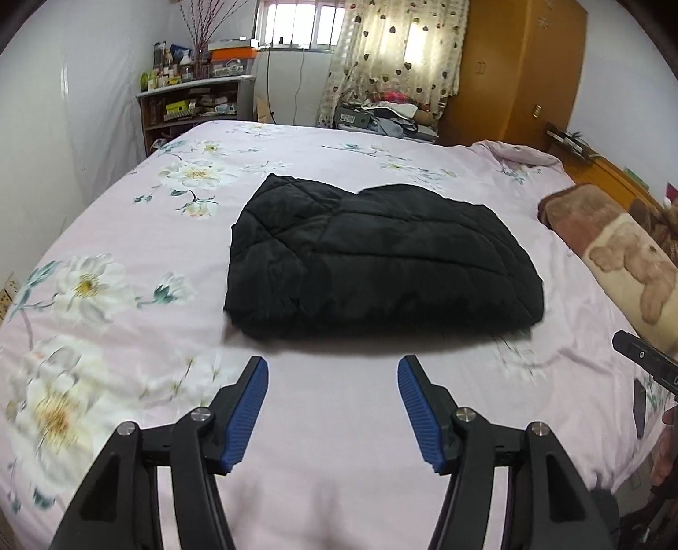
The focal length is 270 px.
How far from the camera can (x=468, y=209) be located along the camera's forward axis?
1.482 feet

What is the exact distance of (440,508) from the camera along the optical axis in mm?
183

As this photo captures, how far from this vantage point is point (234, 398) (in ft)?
0.26

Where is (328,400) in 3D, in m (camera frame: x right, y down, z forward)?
(-0.010, 0.132, 0.265)

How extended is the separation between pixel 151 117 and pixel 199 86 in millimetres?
372

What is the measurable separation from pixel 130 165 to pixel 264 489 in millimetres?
1790

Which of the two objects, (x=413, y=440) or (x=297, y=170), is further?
(x=297, y=170)

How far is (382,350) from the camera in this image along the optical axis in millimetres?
323

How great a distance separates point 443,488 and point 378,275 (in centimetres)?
24.7

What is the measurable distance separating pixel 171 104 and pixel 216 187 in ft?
4.59

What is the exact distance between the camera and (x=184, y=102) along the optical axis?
4.120 ft

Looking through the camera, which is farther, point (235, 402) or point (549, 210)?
point (549, 210)

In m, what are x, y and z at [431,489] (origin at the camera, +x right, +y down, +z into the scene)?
(0.098, 0.216, 0.200)

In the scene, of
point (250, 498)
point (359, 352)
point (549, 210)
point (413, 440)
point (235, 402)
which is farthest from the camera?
point (549, 210)

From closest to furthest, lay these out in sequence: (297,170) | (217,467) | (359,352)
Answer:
(217,467) → (359,352) → (297,170)

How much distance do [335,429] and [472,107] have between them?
6.419 feet

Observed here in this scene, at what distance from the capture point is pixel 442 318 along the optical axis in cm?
30.9

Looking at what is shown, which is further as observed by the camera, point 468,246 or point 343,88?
point 343,88

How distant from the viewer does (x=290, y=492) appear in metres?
0.18

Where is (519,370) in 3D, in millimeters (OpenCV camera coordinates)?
(276, 140, 327)

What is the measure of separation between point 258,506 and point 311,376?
153mm

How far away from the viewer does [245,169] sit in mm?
627

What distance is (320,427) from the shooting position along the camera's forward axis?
0.790 feet
